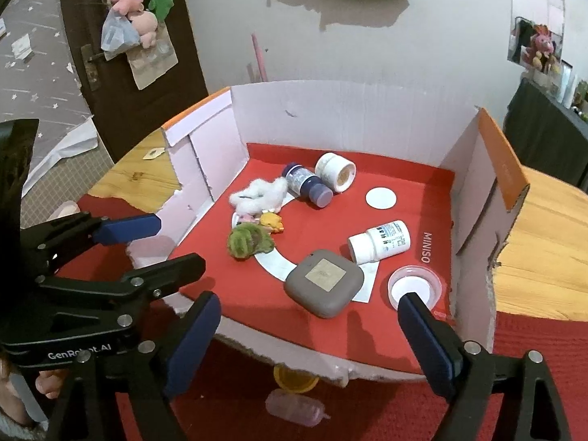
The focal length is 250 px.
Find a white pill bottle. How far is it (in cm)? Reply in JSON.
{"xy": [377, 240], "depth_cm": 18.4}
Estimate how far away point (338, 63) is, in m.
1.002
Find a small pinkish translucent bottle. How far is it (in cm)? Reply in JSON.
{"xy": [295, 407], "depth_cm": 11.4}
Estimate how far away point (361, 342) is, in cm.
15.3
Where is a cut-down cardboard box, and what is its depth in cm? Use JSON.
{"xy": [350, 106], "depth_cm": 22.4}
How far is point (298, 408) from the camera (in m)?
0.114
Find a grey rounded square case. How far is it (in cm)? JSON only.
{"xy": [323, 282], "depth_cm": 16.9}
